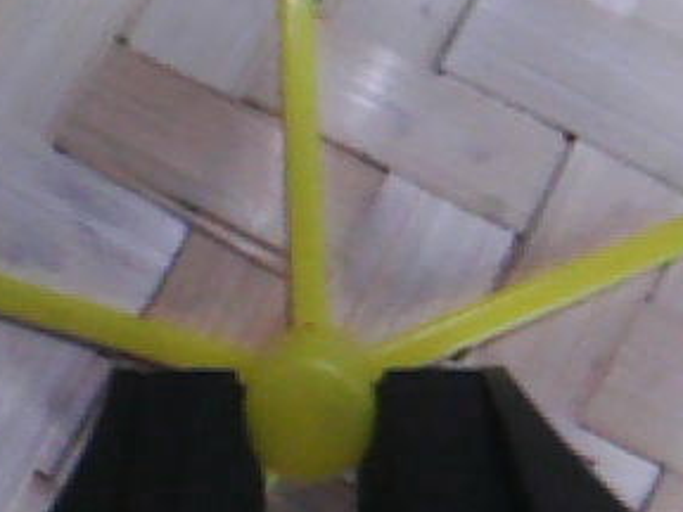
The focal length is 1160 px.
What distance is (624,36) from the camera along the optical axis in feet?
0.46

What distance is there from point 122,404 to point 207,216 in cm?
3.4

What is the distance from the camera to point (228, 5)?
0.14 m

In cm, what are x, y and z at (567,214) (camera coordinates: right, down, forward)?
(2.6, -0.5, 13.7)

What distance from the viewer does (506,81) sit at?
138mm

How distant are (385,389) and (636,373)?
3.9cm

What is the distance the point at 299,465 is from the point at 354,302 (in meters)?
0.02

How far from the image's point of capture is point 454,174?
0.447 ft

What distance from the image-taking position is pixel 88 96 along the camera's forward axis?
0.14m

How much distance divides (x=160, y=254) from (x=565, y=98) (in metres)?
0.05

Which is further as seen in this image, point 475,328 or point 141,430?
point 475,328

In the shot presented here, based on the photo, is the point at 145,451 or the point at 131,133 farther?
the point at 131,133

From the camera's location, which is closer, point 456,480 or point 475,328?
point 456,480

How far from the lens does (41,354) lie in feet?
0.43

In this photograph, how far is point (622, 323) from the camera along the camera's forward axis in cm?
13.7

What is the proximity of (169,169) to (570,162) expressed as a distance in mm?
47

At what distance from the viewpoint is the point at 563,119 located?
13.8 centimetres

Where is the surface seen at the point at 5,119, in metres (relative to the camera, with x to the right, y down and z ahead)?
(-0.040, -0.016, 0.136)

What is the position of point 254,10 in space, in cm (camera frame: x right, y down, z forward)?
(-1.0, -2.9, 13.6)

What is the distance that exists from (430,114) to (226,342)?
3.5 cm

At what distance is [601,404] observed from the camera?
137 mm
